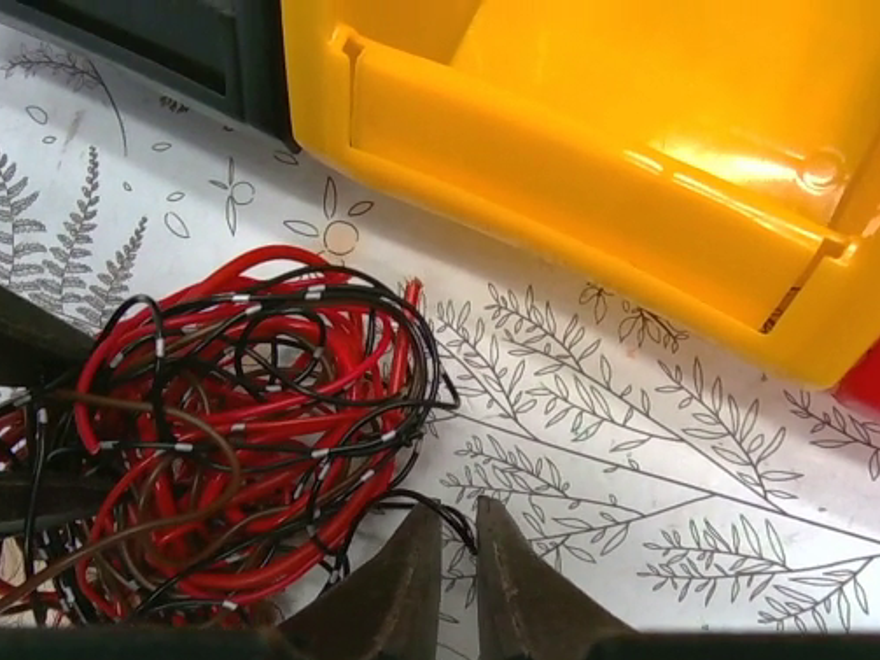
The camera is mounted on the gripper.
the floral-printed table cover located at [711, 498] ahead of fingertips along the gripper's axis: 0.6 centimeters.
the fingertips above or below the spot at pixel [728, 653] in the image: Above.
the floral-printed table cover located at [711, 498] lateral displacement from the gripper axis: Right 5.7 centimeters.
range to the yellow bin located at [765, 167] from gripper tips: 10.5 centimeters.
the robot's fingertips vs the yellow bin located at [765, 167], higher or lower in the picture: Lower.
